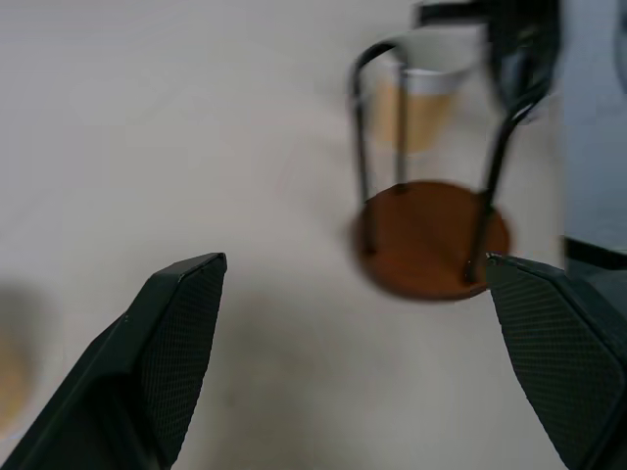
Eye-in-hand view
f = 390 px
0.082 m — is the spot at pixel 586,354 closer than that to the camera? Yep.
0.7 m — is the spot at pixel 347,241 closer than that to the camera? Yep.
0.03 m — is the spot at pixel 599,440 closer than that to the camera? Nope.
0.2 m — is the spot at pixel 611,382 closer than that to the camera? Yep.
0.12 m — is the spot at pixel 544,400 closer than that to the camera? Yep.
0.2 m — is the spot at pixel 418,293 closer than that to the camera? Nope.
